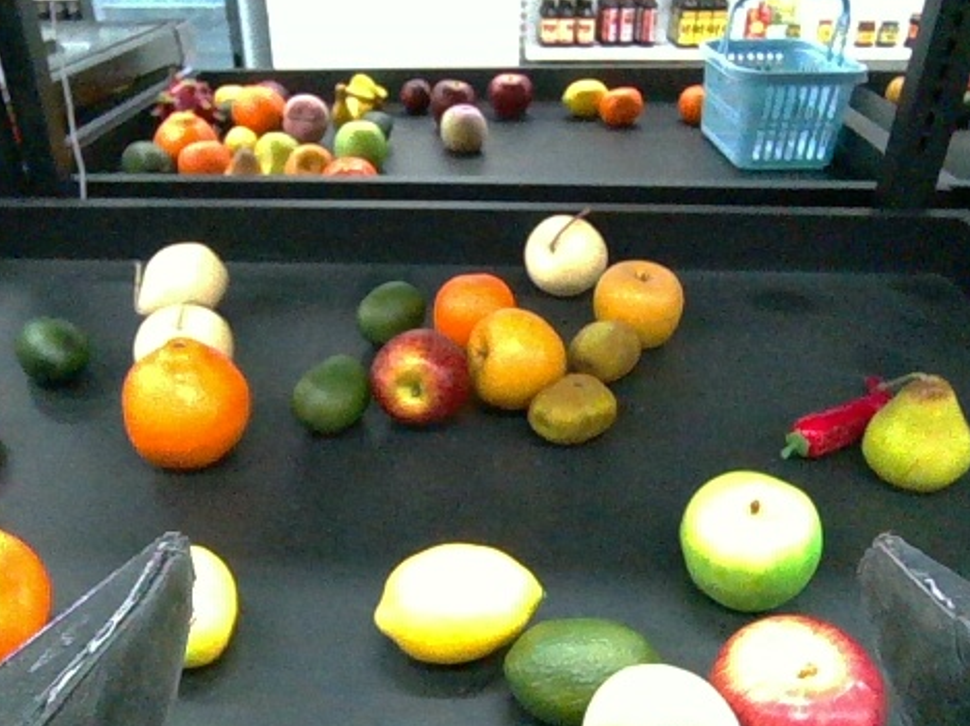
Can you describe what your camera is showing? Assorted fruit and a red chili pepper are spread over a black surface between my gripper's fingers, with more fruit, a blue basket and shelves of bottles in the background.
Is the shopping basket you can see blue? Yes, it's light blue.
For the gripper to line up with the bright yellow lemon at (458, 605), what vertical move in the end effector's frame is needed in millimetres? 287 millimetres down
